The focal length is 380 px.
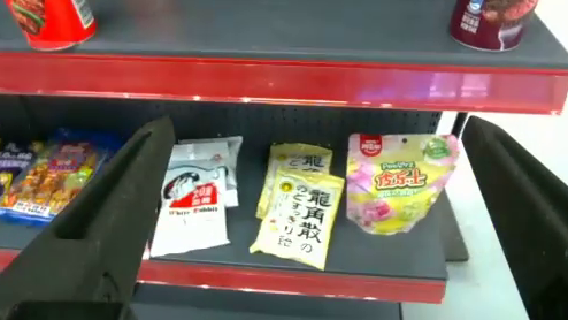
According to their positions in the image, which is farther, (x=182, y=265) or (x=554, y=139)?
(x=554, y=139)

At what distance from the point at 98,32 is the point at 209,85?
0.440ft

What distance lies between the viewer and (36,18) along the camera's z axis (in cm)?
32.9

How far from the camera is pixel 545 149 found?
152.4cm

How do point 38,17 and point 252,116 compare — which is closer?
point 38,17

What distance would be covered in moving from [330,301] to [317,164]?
1.518 ft

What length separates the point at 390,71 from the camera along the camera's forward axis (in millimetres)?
328

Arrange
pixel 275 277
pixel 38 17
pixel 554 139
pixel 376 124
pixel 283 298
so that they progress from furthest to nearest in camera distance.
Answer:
pixel 554 139
pixel 283 298
pixel 376 124
pixel 275 277
pixel 38 17

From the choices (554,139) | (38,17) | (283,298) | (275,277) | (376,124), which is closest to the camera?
(38,17)

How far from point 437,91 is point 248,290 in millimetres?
491

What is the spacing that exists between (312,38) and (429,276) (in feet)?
1.55

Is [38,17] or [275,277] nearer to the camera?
[38,17]

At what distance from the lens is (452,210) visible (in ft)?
4.27

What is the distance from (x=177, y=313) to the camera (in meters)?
1.03

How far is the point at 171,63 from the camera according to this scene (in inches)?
13.52

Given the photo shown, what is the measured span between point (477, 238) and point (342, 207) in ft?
2.52

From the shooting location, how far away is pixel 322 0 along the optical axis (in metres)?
0.42

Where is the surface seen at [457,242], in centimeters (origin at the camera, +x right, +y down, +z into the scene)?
(55.9, 26.5, 122.8)

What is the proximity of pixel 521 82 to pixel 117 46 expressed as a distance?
0.36 metres

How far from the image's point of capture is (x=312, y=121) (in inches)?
31.20

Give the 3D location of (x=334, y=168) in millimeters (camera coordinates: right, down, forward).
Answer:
(105, 18, 785)

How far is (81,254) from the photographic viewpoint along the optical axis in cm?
7.6

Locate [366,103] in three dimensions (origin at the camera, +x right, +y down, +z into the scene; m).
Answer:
(0.075, -0.051, 0.341)
